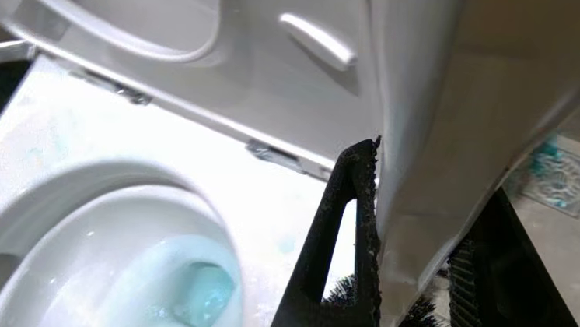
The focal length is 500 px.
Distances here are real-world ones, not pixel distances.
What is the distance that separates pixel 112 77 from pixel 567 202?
668 mm

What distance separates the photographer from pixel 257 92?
346 mm

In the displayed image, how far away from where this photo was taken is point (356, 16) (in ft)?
0.746

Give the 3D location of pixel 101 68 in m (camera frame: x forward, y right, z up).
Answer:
(0.469, -0.163, 0.083)

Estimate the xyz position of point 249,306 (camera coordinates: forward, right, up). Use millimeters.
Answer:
(406, -32, -115)

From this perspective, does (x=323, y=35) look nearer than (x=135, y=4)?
Yes

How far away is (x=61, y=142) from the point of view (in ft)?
1.669

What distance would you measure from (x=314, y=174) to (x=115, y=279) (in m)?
0.311

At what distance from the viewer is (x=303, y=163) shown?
407 millimetres

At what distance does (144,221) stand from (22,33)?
0.702 feet

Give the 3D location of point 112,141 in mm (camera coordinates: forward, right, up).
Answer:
(495, -164, 20)

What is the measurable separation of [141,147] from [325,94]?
0.241m

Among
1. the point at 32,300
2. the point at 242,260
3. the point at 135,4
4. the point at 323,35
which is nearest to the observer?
the point at 323,35

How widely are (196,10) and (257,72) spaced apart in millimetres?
68

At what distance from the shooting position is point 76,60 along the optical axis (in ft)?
1.577

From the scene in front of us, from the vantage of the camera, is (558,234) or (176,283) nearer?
(176,283)

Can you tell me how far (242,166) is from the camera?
449 mm

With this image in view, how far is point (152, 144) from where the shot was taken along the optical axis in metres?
0.482

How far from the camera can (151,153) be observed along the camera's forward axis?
480 mm

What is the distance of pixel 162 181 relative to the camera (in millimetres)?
502

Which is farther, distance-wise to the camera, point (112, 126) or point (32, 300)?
point (32, 300)

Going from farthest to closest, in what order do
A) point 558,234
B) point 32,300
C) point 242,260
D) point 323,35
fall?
point 558,234, point 32,300, point 242,260, point 323,35

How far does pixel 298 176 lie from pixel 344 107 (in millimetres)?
136
